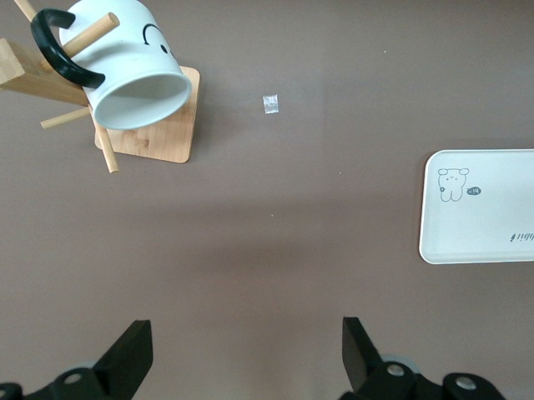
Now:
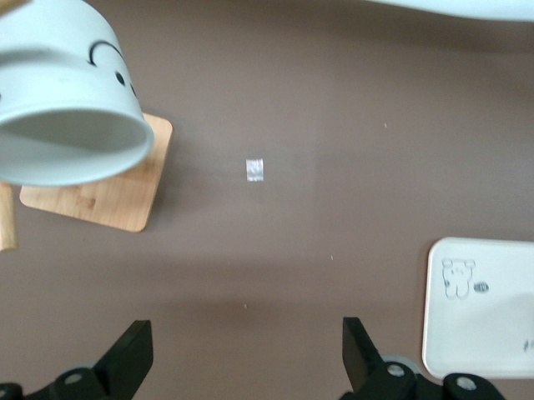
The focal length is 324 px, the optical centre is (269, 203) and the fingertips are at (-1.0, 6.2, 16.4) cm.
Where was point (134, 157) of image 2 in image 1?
[178, 103]
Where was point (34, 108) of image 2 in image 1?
[123, 81]
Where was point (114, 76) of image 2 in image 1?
[160, 48]
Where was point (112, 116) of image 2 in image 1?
[161, 75]
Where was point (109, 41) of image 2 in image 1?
[152, 22]
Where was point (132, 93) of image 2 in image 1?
[172, 57]
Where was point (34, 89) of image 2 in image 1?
[121, 69]
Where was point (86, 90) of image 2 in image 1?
[147, 63]
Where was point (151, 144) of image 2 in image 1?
[190, 92]
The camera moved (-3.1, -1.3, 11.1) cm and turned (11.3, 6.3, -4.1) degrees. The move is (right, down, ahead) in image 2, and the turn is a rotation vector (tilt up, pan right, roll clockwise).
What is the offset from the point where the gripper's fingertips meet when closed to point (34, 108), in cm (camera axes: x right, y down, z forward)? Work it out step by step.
In image 1: (123, 81)
Lens distortion: small
Without the rotation = (123, 81) rotated by (-11.3, -6.3, 4.1) degrees = (95, 134)
Disparity in x = 95 - 34 = 61 px
Pixels from centre = 95 - 269 = -174 px
Depth = (focal length × move right - pixels from centre × move ahead) / disparity = (324 × (-3.1) - (-174) × 11.1) / 61 = (-1004.4 - (-1931.4)) / 61 = 927 / 61 = 15.2 cm
Right of the camera ≈ -11.2 cm
Down from the camera ≈ -4.5 cm
Offset = (right, down, depth) - fingertips = (-11.2, -4.5, 15.2) - (-1.0, 6.2, 16.4) = (-10.2, -10.7, -1.2) cm
Would the fingertips close on that exact spot? no
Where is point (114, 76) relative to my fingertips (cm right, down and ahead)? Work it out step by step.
In image 1: (160, 48)
Lens distortion: small, but the point shifts too little to triangulate reliably
Estimated depth ≈ 18.6 cm
Right of the camera = (x - centre x) × depth / focal length = (114 - 269) × 18.6 / 324 = -8.9 cm
Down from the camera = (y - centre y) × depth / focal length = (76 - 203) × 18.6 / 324 = -7.3 cm
Offset = (right, down, depth) - fingertips = (-8.9, -7.3, 18.6) - (-1.0, 6.2, 16.4) = (-7.9, -13.5, 2.2) cm
Would the fingertips close on that exact spot? no
